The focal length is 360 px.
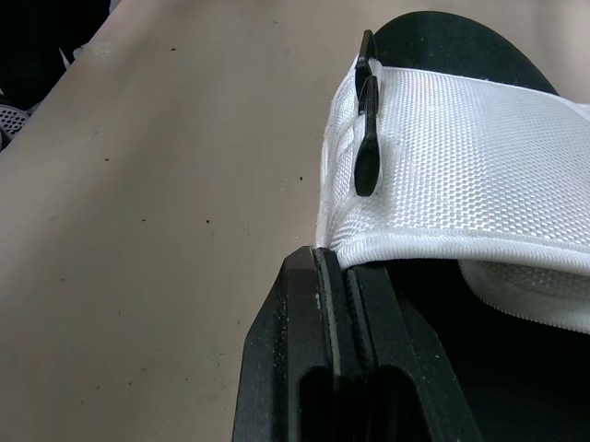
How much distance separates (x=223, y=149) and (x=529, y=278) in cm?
11.7

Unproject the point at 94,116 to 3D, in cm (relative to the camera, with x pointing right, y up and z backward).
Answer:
(-8.8, 4.6, -15.5)

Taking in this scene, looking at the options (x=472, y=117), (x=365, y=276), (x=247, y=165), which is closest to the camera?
(x=365, y=276)

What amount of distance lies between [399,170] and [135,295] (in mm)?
90

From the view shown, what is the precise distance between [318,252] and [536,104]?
93mm

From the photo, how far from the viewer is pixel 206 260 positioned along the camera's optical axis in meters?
0.12

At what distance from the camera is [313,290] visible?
0.07 m

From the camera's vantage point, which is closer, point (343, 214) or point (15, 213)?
point (343, 214)

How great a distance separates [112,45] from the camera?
18.1cm

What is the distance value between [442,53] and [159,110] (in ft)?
0.39

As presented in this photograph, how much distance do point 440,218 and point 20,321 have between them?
0.401 ft

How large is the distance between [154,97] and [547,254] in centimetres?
16.2

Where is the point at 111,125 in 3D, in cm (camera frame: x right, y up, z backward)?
(-7.9, 4.1, -15.3)

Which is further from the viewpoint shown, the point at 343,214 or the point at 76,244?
the point at 76,244

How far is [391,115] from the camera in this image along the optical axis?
0.10 meters

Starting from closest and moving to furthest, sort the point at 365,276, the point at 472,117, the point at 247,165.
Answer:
the point at 365,276 → the point at 472,117 → the point at 247,165

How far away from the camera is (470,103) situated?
10.6 centimetres

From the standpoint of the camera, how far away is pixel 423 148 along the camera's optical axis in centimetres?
8.7

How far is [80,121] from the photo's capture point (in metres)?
0.15

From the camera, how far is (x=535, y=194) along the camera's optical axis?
0.257 ft

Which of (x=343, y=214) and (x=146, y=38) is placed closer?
(x=343, y=214)

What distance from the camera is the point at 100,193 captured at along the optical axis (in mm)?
135

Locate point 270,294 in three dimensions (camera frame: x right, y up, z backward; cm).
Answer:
(-0.5, -1.4, -7.2)
